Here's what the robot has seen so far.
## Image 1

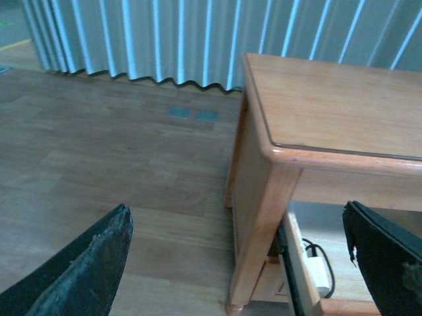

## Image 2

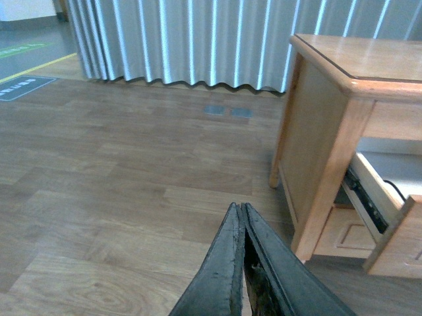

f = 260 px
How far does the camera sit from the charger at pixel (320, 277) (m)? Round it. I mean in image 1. 0.35 metres
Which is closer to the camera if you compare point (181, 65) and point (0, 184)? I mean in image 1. Point (0, 184)
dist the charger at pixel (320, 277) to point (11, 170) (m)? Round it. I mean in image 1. 1.17 metres
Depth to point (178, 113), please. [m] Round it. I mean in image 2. 1.63 metres
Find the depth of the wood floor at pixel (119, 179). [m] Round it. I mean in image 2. 1.05 metres
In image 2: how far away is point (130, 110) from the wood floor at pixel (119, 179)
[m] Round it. 0.74 metres
